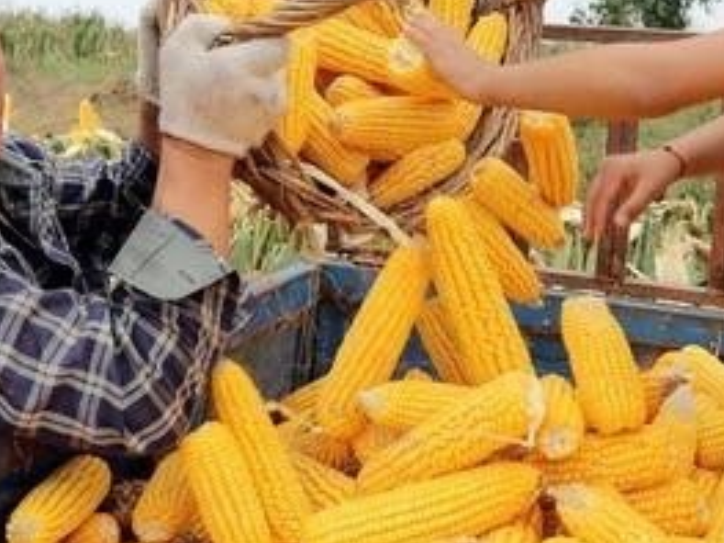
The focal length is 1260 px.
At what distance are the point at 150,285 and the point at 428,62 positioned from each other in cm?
64

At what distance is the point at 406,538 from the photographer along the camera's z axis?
1889 mm

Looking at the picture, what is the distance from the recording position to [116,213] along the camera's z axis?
2636 millimetres

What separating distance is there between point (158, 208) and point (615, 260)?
1.85 metres

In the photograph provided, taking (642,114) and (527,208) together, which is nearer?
(642,114)

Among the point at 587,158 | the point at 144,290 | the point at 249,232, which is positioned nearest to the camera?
the point at 144,290

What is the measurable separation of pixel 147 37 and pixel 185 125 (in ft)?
1.56

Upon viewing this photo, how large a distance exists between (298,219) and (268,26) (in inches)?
21.8

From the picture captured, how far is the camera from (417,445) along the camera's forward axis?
204cm

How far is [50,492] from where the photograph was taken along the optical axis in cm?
187

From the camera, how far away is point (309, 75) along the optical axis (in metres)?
2.58

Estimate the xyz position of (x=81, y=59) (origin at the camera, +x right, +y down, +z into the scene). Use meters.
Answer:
(-3.94, -2.97, 17.26)

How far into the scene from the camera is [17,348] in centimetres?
172

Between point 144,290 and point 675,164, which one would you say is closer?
point 144,290

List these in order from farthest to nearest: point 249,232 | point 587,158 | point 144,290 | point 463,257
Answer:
point 587,158 > point 249,232 > point 463,257 > point 144,290

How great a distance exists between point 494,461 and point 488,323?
1.14 feet

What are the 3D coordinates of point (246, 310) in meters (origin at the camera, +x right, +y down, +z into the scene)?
(-0.24, 0.08, 2.61)

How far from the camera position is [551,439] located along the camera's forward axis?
6.61 ft

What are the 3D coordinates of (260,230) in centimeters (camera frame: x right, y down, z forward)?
(-37, -15, 450)

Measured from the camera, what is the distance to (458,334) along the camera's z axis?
7.81ft

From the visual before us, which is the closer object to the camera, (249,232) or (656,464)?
(656,464)

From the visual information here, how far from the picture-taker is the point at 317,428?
2.34 metres

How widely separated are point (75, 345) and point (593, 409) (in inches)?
34.6
